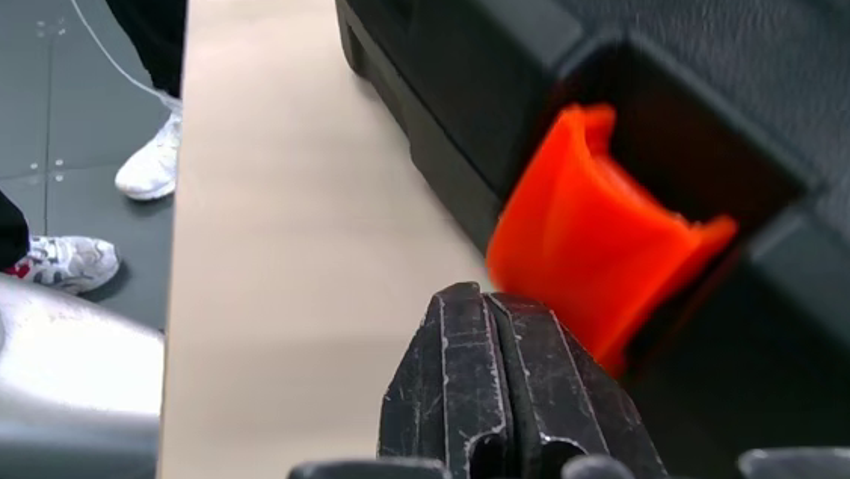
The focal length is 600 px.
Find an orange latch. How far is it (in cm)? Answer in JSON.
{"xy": [607, 239], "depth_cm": 8.3}
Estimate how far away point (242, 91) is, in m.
0.185
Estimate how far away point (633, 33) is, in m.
0.094
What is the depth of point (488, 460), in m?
0.062
